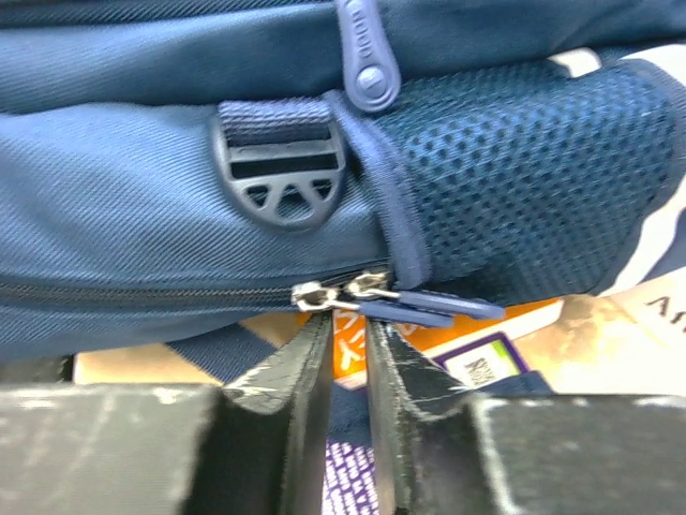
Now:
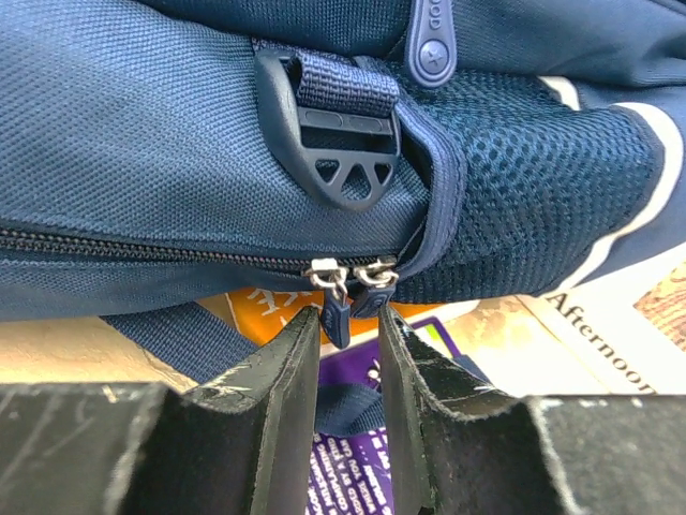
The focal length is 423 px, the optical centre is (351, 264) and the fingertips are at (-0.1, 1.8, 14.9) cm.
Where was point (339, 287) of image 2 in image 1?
[334, 306]
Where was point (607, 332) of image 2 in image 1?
out of view
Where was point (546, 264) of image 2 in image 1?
[573, 259]
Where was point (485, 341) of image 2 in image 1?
[571, 355]
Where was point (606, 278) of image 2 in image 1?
out of view
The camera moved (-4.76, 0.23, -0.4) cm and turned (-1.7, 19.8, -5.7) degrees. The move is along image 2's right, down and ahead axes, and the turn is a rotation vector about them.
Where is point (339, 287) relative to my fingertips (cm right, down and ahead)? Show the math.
Same point in image 1: (334, 306)
Lens distortion: small
Corrected for the turn = (334, 306) rotated by (1.7, -19.8, 5.7) degrees = (176, 286)
Shift in x = 176 − 339 = -163 px
Pixels from centre = 176 − 351 = -175 px
Depth = (focal length × move right − pixels from centre × move ahead) / shift = (423 × (-4.76) − (-175) × (-0.4)) / (-163) = (-2013.48 − 70) / (-163) = -2083.48 / (-163) = 12.8 cm
Right of the camera = (x − centre x) × depth / focal length = (339 − 351) × 12.8 / 423 = -0.4 cm
Down from the camera = (y − centre y) × depth / focal length = (287 − 264) × 12.8 / 423 = 0.7 cm
From the fingertips = (right, down, depth) − fingertips = (-0.4, 0.7, 12.8) − (-0.1, 1.8, 14.9) = (-0.3, -1.1, -2.1) cm
Between the fingers? no
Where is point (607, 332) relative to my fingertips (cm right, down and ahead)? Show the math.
Same point in image 1: out of view, so can't triangulate
Depth by eye ≈ 21.2 cm
Right of the camera ≈ 13.0 cm
Down from the camera ≈ 3.4 cm
From the fingertips = (right, down, depth) − fingertips = (13.0, 3.4, 21.2) − (-0.1, 1.8, 14.9) = (13.1, 1.6, 6.3) cm
Between the fingers? no
